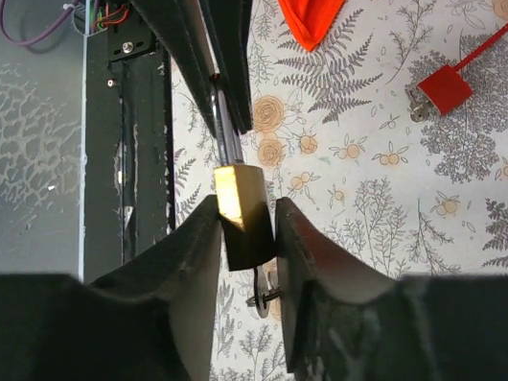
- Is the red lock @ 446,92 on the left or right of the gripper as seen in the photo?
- Right, judging by the image.
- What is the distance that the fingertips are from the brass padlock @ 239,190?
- It measures 2.8 centimeters.
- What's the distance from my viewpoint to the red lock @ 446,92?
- About 34.5 centimeters.
